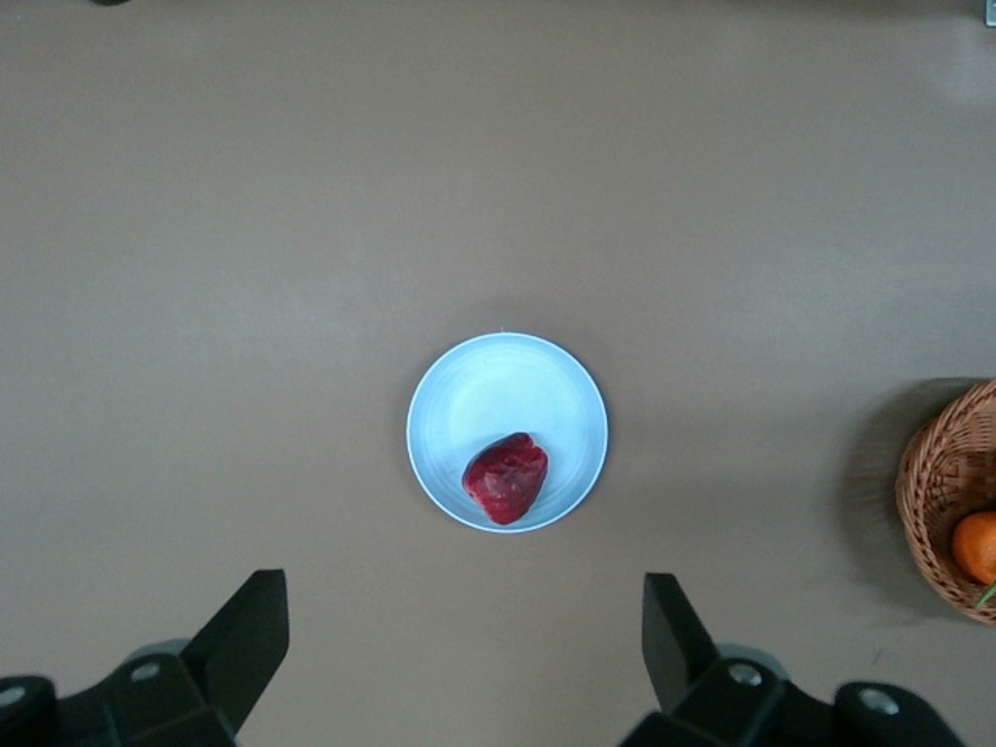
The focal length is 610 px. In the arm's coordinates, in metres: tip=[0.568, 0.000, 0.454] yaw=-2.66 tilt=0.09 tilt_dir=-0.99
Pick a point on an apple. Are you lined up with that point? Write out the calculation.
Apple: pixel (505, 478)
Going straight down, the gripper lands at: (497, 449)
Offset right in the picture ≈ 0.007 m
Offset up in the picture ≈ -0.024 m
Picture right, in the arm's axes = (cos(yaw), sin(yaw)) = (cos(-2.66), sin(-2.66)) = (-0.886, -0.463)
Picture up, in the arm's axes = (-sin(yaw), cos(yaw)) = (0.463, -0.886)
Move = offset right × picture right + offset up × picture up = 0.007 × (-0.886, -0.463) + (-0.024) × (0.463, -0.886) = (-0.017, 0.018) m
New position = tip + move = (0.568, 0.000) + (-0.017, 0.018) = (0.551, 0.018) m
Distance to move = √((-0.017)² + 0.018²) = 0.025 m
Lined up (within 0.02 m)? 0.025 ≥ 0.02, so no
